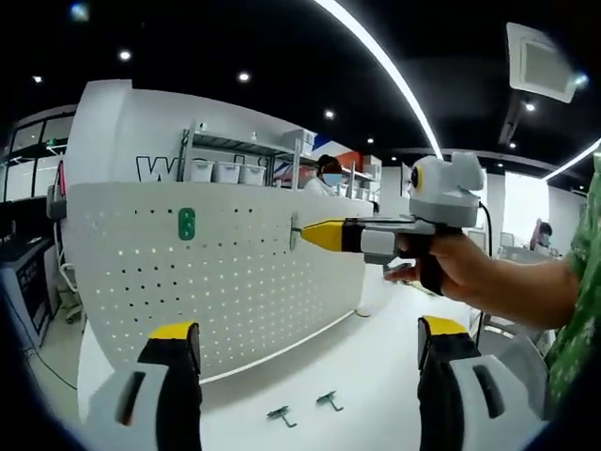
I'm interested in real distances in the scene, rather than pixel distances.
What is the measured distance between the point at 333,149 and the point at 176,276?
4489 millimetres

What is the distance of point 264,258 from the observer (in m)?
0.343

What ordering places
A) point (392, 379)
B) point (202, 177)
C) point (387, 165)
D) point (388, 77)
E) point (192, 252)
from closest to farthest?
point (192, 252) < point (392, 379) < point (202, 177) < point (388, 77) < point (387, 165)

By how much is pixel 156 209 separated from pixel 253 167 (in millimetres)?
2202

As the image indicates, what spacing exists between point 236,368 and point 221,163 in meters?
2.085

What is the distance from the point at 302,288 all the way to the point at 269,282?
10.0 cm

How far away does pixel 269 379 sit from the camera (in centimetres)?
32.1

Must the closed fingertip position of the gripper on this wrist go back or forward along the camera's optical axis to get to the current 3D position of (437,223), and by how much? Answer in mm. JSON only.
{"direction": "forward", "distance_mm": 25}

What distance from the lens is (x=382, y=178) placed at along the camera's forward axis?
5.486 m

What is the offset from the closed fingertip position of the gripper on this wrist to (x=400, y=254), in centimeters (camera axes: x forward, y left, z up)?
(4.7, -9.2, 2.8)

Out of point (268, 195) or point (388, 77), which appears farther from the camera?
point (388, 77)

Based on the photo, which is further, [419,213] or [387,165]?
[387,165]

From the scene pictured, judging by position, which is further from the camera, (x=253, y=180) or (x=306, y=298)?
(x=253, y=180)

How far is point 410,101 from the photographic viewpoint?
1.930 meters

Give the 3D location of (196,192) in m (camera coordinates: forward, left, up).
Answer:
(0.243, 0.150, 0.052)

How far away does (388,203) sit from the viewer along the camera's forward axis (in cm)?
524.1

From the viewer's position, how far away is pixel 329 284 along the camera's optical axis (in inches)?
19.62

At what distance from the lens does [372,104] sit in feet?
9.465

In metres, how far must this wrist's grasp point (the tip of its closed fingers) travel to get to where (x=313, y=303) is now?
0.364

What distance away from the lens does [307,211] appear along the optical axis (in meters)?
0.400

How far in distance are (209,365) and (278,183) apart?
2640 millimetres

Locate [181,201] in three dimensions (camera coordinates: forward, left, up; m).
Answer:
(0.230, 0.167, 0.038)

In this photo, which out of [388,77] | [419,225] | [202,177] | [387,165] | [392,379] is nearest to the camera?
[419,225]

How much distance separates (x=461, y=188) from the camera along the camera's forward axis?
0.452 ft

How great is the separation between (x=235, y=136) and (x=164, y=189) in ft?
7.215

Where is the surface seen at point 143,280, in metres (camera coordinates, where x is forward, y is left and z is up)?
(0.199, 0.222, -0.069)

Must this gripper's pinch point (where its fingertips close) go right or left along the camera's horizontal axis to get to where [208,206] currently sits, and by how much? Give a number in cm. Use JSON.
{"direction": "left", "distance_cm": 13.6}
